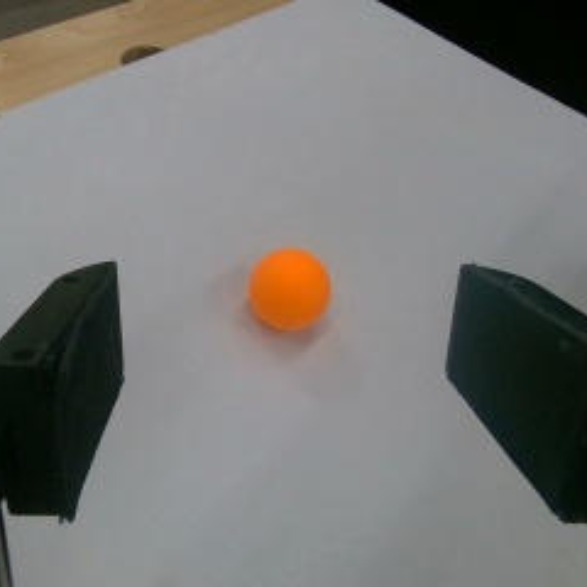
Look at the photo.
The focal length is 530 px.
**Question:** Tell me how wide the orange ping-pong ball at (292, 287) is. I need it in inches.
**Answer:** 1.5

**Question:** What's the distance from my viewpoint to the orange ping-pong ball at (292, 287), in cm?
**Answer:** 24.7

